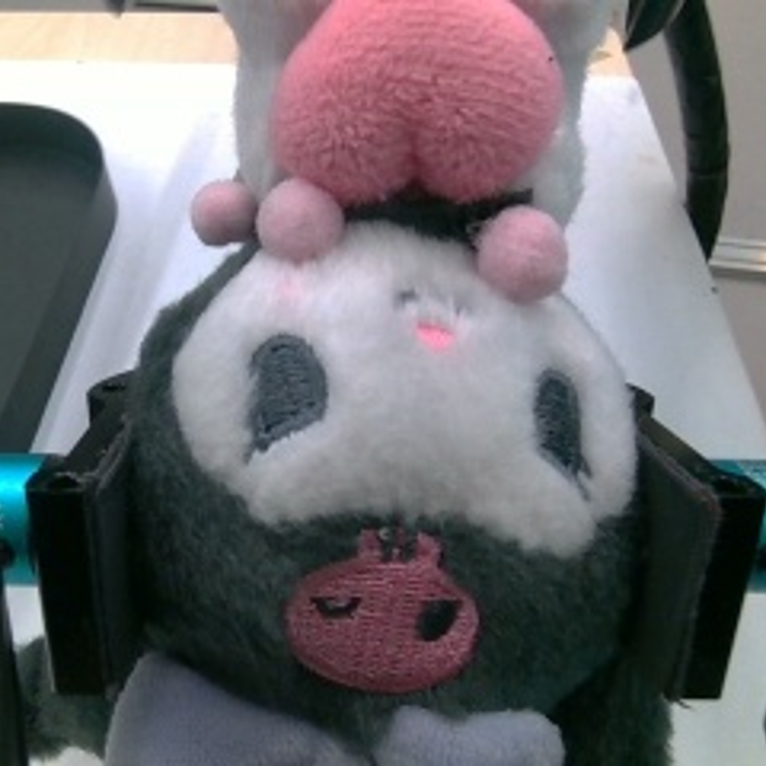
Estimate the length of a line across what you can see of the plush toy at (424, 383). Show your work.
True size ≈ 4.8 cm
Edges: (132, 383), (623, 383)
Apparent size = 623 − 132 = 491 px
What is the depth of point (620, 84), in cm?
43.8
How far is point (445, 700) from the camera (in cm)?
6.0
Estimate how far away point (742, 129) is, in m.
1.462
